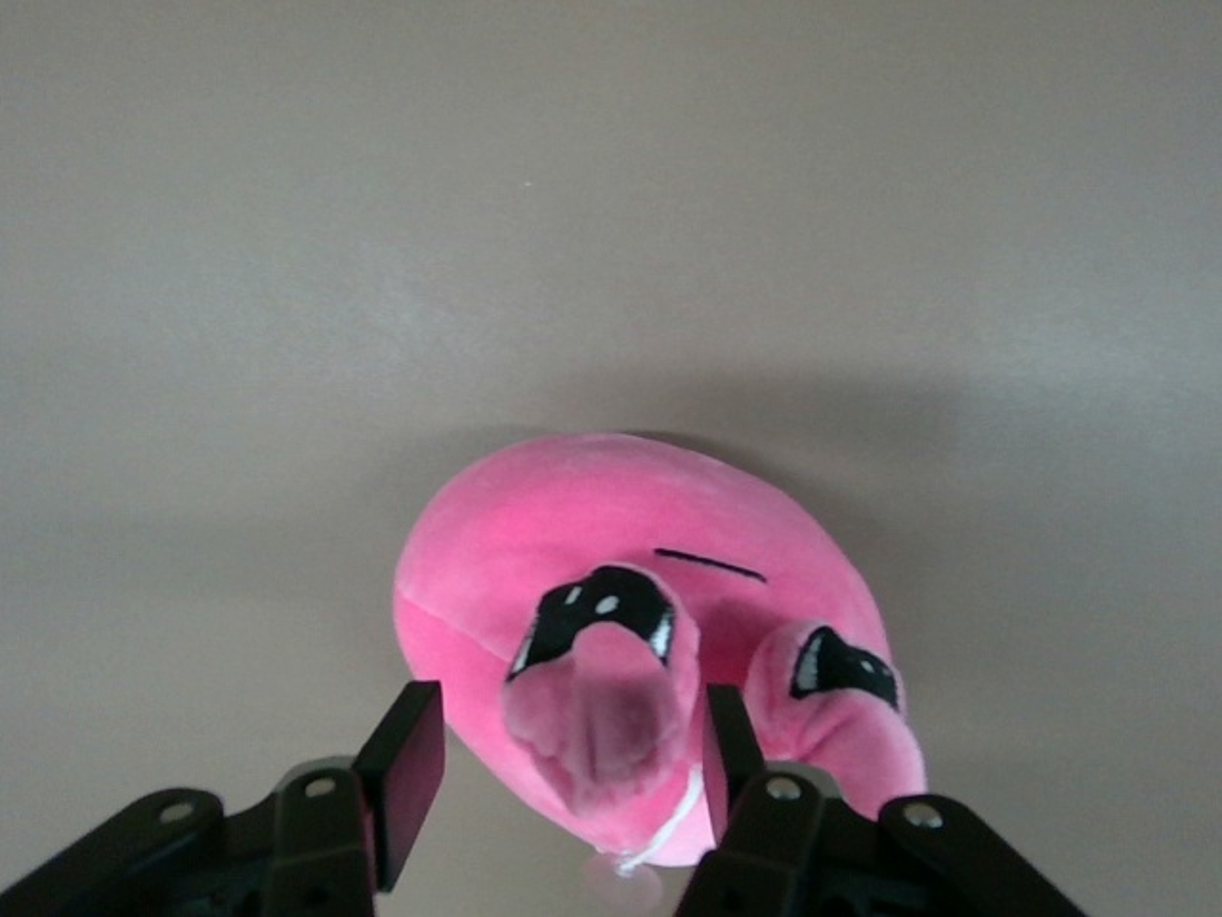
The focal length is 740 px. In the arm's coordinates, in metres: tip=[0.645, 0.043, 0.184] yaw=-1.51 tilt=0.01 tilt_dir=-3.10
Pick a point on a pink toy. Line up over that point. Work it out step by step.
Pink toy: at (562, 639)
Spot straight below the gripper: (570, 746)
Gap right in the image: about -0.003 m
Gap up in the image: about 0.020 m
Image right, in the arm's axes = (cos(yaw), sin(yaw)) = (cos(-1.51), sin(-1.51)) = (0.061, -0.998)
Image up, in the arm's axes = (-sin(yaw), cos(yaw)) = (0.998, 0.061)
Move = gap right * image right + gap up * image up = -0.003 * (0.061, -0.998) + 0.020 * (0.998, 0.061) = (0.020, 0.004) m
Goal = tip + move = (0.645, 0.043) + (0.020, 0.004) = (0.665, 0.047) m
Distance to move = sqrt(0.020^2 + 0.004^2) = 0.02040 m
Lined up before the move (within 0.02 m)? 0.02040 >= 0.02, so no
